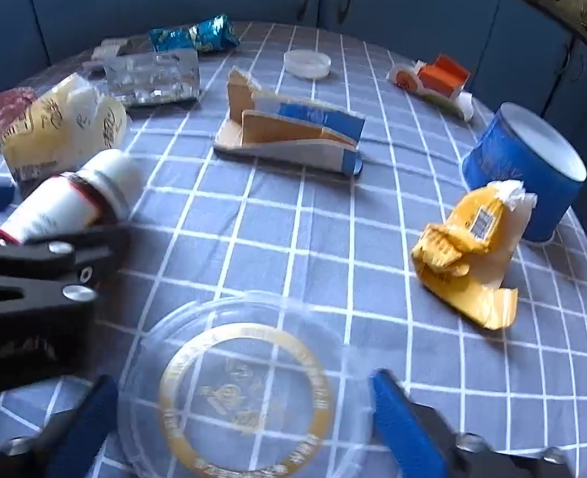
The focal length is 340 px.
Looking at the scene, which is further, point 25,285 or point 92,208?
point 92,208

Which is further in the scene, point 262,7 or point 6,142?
point 262,7

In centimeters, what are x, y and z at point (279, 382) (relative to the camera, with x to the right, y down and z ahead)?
(-0.4, 4.9, 10.9)

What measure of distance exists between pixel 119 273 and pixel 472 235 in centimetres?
15.4

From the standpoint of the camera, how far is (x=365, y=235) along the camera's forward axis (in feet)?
0.505

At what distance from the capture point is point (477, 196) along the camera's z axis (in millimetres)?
144

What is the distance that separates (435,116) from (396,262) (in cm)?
15.6

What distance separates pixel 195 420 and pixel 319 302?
6.3 centimetres

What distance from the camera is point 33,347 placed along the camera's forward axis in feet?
0.170

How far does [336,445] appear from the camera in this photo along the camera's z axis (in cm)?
9.7

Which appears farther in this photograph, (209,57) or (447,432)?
(209,57)

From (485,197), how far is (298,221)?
0.294 feet

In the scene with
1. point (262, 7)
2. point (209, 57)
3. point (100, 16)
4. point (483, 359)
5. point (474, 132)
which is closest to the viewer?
point (483, 359)

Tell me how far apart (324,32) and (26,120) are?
1.041 ft

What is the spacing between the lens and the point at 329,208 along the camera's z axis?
0.529ft

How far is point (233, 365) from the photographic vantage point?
11.1 centimetres

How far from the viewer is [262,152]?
170mm

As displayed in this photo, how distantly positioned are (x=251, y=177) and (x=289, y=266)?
0.055m

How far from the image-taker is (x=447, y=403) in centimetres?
11.0

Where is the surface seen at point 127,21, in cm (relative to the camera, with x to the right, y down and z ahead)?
(-18.5, -27.4, 31.6)

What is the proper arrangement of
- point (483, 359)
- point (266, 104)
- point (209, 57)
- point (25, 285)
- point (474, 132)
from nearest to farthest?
point (25, 285) < point (483, 359) < point (266, 104) < point (474, 132) < point (209, 57)

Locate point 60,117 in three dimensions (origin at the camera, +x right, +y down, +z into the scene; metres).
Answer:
(-0.116, -0.068, 0.138)

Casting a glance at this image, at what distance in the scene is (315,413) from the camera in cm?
10.4
